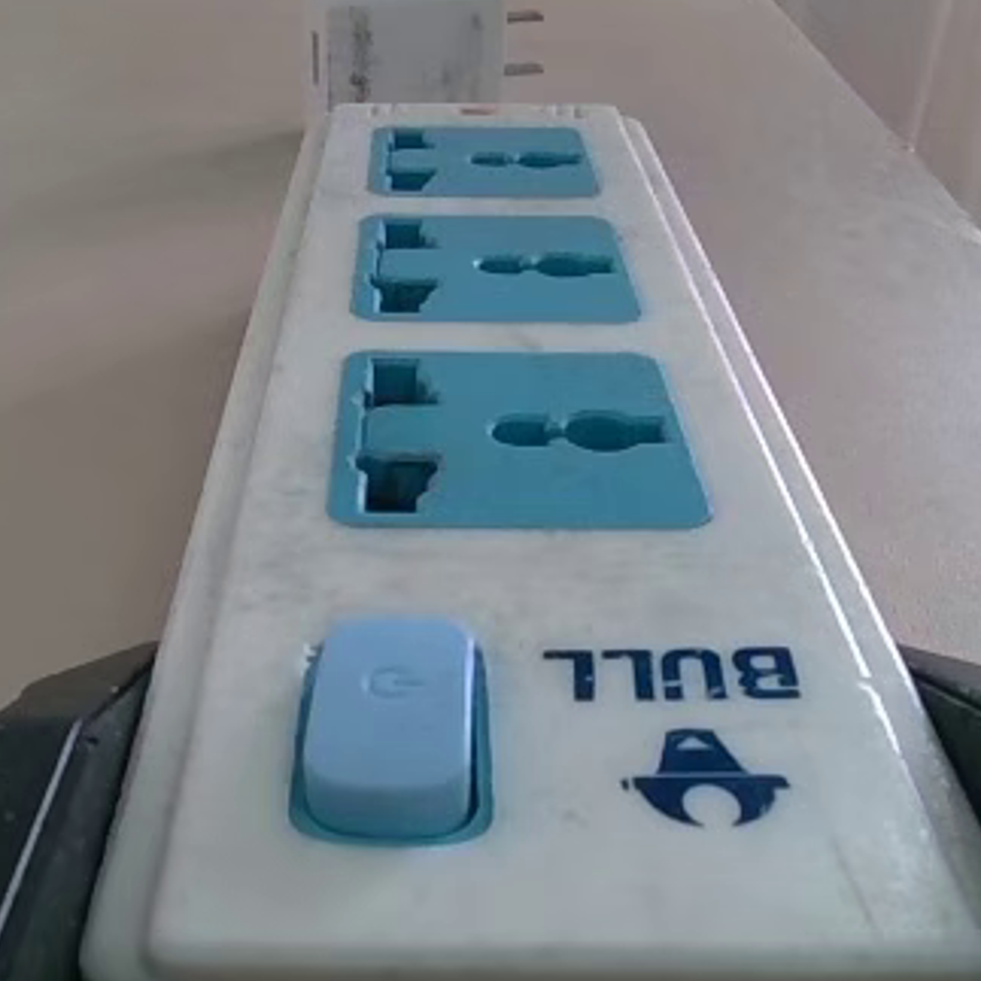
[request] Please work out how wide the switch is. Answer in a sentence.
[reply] It's about 1.1 cm across.
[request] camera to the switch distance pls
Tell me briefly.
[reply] Roughly 7.4 cm.
